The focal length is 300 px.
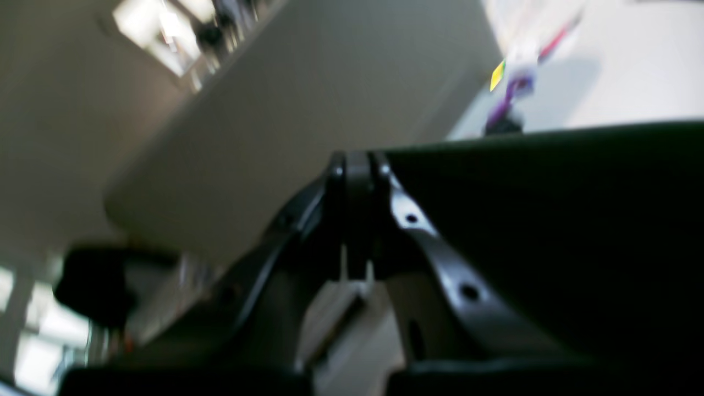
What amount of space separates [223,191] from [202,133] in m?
0.09

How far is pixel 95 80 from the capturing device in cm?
252.5

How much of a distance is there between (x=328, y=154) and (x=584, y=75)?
1.794 ft

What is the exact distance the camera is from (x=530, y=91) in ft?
2.18

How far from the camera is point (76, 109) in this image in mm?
2490

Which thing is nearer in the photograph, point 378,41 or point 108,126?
point 378,41

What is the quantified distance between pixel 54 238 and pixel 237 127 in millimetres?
3290

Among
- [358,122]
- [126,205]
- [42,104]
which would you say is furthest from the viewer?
[42,104]

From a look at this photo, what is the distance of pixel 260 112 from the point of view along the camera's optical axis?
447mm

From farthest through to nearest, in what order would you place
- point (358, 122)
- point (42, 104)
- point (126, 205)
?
point (42, 104) → point (358, 122) → point (126, 205)

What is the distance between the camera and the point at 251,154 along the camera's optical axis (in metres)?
0.46

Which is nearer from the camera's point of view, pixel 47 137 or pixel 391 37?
pixel 391 37

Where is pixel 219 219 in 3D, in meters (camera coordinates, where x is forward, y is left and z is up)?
(0.463, 0.214, -0.028)

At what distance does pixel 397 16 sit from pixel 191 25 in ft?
10.27

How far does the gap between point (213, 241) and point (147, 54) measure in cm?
311.5

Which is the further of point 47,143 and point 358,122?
point 47,143

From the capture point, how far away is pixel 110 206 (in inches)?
15.19

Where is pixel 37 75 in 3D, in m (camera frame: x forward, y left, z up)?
(2.331, 2.568, 1.006)

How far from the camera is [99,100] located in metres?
2.56

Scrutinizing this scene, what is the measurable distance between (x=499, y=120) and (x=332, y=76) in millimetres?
387

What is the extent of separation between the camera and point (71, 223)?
260.5cm

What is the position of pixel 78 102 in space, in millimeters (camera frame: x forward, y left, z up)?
(2495, 2368, 837)

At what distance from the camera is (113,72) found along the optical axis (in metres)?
2.58
